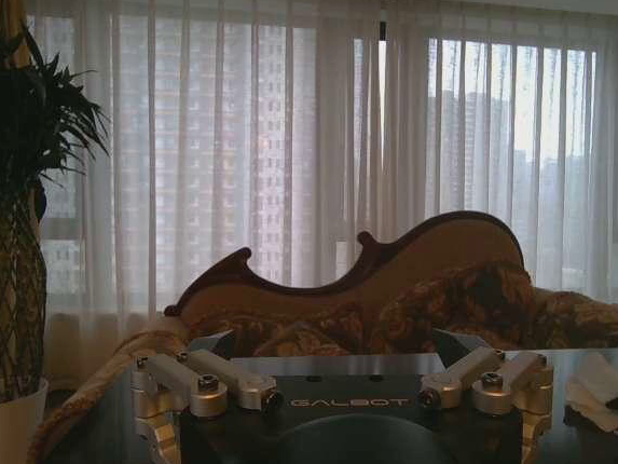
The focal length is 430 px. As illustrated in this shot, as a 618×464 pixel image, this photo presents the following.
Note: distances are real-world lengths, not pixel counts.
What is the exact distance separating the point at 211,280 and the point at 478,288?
1133 millimetres

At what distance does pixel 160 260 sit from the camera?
240.2cm

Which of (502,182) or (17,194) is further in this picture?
(502,182)

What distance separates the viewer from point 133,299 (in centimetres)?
239.1

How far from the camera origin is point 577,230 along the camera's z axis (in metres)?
2.760

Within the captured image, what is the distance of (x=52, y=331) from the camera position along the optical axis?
2370mm

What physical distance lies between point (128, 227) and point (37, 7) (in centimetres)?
126.7

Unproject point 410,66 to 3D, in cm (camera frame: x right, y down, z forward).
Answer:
(62.1, -101.5, 261.3)

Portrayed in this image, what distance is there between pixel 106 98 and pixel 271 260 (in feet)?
4.199

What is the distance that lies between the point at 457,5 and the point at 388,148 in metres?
0.993

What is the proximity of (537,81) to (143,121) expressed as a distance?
2.432 metres

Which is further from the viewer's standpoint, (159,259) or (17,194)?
(159,259)

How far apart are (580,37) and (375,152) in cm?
157.4

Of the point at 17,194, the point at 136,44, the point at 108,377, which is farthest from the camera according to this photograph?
the point at 136,44

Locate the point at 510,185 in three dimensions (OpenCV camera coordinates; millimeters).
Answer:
(1290, -300, 2702)

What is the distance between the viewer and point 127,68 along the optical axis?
2.361 meters

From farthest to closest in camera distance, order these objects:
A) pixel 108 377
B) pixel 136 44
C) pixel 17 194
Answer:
pixel 136 44
pixel 17 194
pixel 108 377

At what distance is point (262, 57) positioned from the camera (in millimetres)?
2453

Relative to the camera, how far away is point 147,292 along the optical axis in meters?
2.397

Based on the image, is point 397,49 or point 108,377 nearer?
point 108,377

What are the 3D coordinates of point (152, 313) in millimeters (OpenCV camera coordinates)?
(-883, 461, 2394)

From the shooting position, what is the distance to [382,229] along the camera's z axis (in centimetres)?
259.2

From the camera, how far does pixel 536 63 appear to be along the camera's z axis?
8.880 ft
